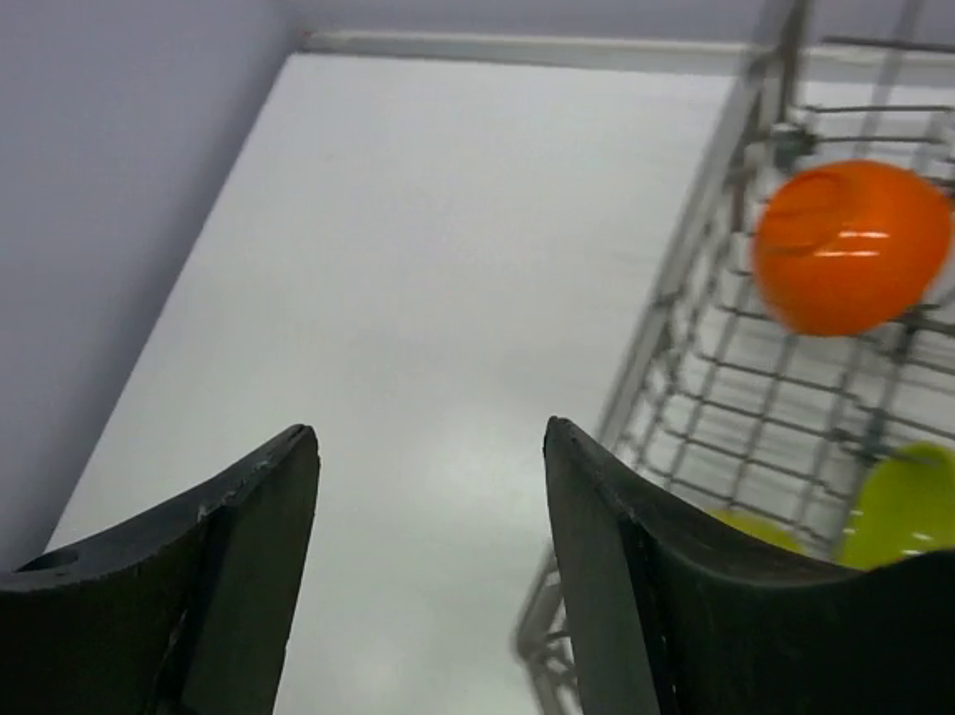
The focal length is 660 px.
### Relative to my gripper, is the orange bowl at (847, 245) on the left or the right?
Right

### How far is the orange bowl in front of your fingers, counting only the direction they point?
19.2 cm

